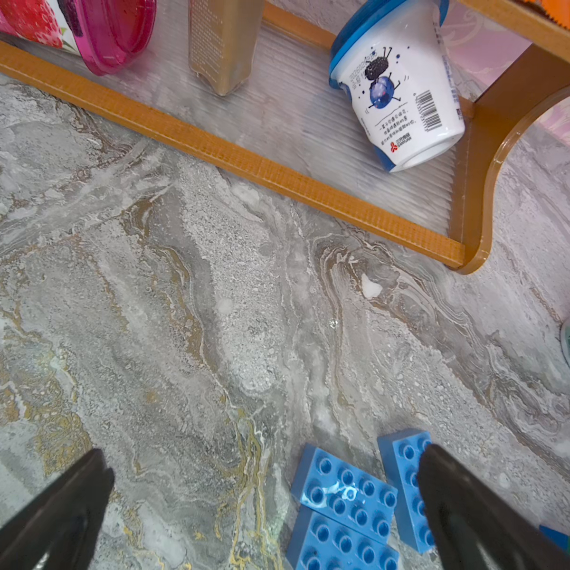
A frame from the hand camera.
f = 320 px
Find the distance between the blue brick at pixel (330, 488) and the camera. 20.2 cm
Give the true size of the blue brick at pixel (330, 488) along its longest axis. 6.7 cm
